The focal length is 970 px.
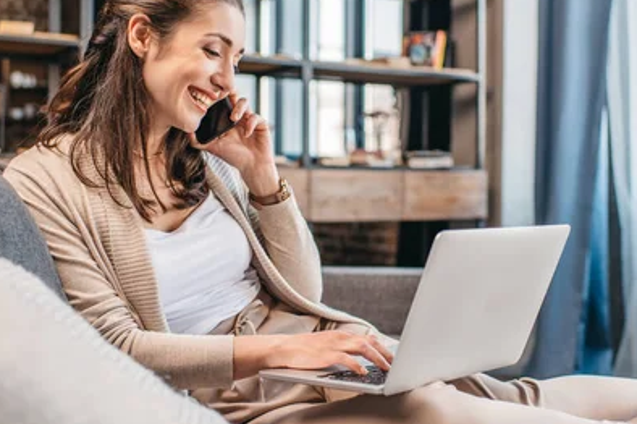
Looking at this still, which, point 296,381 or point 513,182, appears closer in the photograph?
point 296,381

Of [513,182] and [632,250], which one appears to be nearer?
[632,250]

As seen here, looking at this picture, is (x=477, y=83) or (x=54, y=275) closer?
(x=54, y=275)

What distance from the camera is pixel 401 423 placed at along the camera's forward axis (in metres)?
1.24

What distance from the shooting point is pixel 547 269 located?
4.67ft

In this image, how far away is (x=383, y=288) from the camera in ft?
7.42

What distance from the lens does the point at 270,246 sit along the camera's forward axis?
1733 mm

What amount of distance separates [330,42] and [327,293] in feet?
8.67

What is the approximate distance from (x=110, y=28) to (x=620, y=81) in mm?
2364

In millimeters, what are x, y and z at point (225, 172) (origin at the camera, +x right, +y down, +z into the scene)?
(-168, -72, 1759)

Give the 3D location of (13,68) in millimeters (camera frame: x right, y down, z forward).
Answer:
(-1480, -695, 4763)

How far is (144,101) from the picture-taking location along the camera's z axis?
1650 mm

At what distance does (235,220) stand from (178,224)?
106 mm

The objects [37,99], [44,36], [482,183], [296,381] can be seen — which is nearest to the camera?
[296,381]

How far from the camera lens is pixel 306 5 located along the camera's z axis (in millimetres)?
3585

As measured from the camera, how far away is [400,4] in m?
4.46

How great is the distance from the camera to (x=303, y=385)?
55.1 inches

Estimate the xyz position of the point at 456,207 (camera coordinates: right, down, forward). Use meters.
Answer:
(0.54, -0.02, 3.78)

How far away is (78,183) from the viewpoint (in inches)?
57.9

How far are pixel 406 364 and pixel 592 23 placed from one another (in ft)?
8.93

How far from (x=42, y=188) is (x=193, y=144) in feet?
1.16

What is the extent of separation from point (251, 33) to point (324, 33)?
44 cm

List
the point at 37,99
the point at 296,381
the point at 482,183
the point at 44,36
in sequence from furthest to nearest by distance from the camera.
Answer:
the point at 37,99
the point at 482,183
the point at 44,36
the point at 296,381
